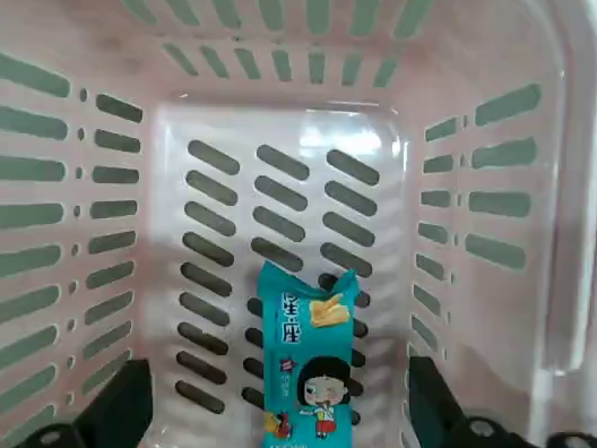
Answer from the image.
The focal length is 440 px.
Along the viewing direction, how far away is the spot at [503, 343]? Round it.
Roughly 14 centimeters.
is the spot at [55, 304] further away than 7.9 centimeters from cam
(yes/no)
yes
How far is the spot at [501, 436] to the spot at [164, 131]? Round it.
The distance is about 23 centimeters.
